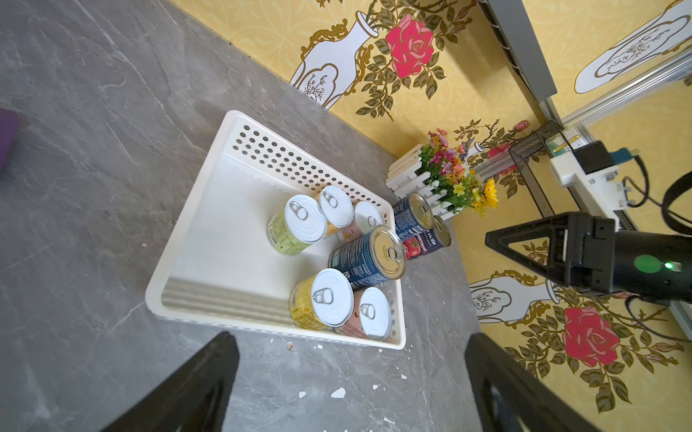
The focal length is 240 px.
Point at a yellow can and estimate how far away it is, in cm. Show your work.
Pixel: (320, 300)
Endpoints: (292, 319), (350, 287)
Size in pixels = sqrt((350 - 292)^2 + (319 - 287)^2) = 66 px
Physical size: about 9.4 cm
Distance = focal length * physical size / size in pixels = 240 * 9.4 / 66 = 34.2 cm
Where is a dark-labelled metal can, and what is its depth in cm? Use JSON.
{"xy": [424, 243], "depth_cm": 56.3}
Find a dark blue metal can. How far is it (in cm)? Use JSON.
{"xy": [371, 260], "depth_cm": 36.7}
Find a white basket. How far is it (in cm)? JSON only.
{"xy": [222, 281], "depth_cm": 31.6}
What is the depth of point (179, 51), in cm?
41.3
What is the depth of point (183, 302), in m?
0.281
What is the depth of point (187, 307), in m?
0.282
